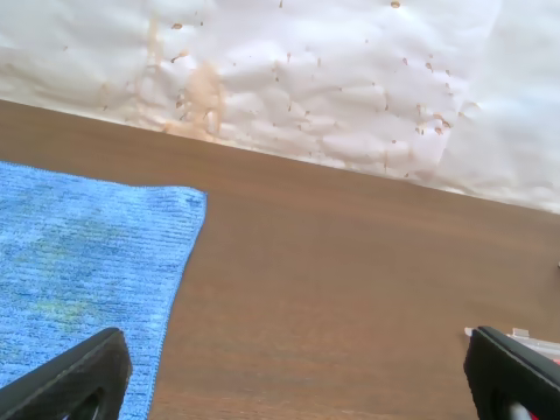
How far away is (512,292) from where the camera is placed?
0.425m

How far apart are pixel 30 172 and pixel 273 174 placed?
0.988 feet

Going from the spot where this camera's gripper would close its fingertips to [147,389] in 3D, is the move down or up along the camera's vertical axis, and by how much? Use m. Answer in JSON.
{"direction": "down", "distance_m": 0.082}

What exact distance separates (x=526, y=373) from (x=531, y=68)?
63.1 cm

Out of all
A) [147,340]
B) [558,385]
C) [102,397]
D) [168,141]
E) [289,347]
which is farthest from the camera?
[168,141]

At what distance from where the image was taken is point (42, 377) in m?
0.074

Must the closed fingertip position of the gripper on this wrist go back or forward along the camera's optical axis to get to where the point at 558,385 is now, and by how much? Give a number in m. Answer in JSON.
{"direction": "back", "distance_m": 0.035}

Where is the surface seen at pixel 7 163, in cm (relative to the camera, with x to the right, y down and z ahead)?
(-31.3, -5.3, 43.9)

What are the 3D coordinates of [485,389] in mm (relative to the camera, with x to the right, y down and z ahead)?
(45, 39, 80)

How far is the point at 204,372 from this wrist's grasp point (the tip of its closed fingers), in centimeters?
19.7

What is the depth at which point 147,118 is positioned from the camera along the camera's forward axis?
603 mm

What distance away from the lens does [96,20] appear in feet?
1.781

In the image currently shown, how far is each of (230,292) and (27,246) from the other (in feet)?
0.601

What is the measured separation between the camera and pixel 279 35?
0.541 metres

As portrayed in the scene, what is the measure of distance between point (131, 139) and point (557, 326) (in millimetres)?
587

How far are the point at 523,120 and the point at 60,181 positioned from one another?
0.661 meters

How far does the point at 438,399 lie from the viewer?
286 millimetres

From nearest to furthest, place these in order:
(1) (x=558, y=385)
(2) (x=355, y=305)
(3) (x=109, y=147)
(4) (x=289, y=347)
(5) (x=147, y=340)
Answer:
(1) (x=558, y=385) < (5) (x=147, y=340) < (4) (x=289, y=347) < (2) (x=355, y=305) < (3) (x=109, y=147)

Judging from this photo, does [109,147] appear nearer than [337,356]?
No

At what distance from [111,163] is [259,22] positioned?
0.925 feet

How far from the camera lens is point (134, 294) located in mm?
314

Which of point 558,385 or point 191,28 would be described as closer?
point 558,385

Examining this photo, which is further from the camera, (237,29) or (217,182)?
(237,29)

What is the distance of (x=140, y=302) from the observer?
30.8 cm

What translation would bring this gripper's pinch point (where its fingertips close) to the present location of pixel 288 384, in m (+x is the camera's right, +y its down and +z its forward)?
(0.004, 0.091, 0.177)

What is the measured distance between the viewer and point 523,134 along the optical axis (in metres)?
0.596

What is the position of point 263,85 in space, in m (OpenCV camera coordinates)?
(-0.025, -0.188, 0.574)
